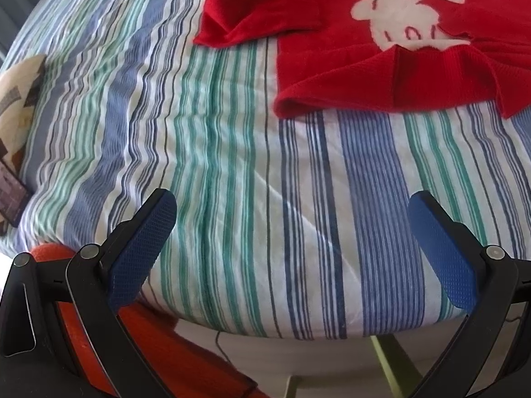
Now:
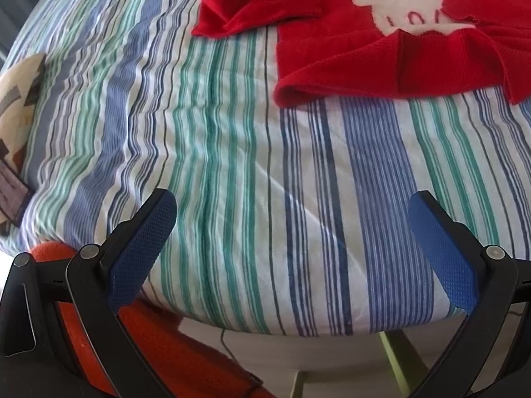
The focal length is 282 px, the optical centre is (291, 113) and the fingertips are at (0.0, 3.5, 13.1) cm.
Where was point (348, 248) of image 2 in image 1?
[343, 255]
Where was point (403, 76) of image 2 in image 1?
[399, 90]
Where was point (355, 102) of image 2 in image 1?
[352, 115]
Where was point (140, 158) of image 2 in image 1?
[140, 164]
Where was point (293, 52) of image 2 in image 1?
[292, 64]
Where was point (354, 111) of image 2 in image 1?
[351, 123]
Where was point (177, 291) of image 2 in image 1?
[177, 293]
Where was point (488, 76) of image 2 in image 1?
[481, 91]
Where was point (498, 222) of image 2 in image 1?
[488, 232]
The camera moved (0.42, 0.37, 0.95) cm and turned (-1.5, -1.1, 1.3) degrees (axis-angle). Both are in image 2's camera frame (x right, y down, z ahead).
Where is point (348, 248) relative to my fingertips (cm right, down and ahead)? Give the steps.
Same point in image 1: (343, 255)
Lens distortion: too large to triangulate
Estimated depth ≈ 19.8 cm
Right of the camera ≈ 4.4 cm
Down from the camera ≈ 10.5 cm
Offset = (right, down, depth) - fingertips = (4.4, 10.5, 19.8) - (0.0, 3.5, 13.1) = (4.4, 7.0, 6.7) cm
If I closed now, would that point be between the fingertips? no
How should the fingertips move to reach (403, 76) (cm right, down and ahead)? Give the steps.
Same point in image 1: (399, 90)
Lens distortion: small
Corrected for the turn = (399, 90) rotated by (1.5, 1.1, -1.3) degrees = (405, 80)
Disparity in y = 80 - 76 = 4 px, too small to triangulate
Estimated depth ≈ 25.2 cm
Right of the camera ≈ 10.6 cm
Down from the camera ≈ -3.5 cm
Offset = (right, down, depth) - fingertips = (10.6, -3.5, 25.2) - (0.0, 3.5, 13.1) = (10.6, -7.0, 12.1) cm
If I closed now, would that point be between the fingertips? no
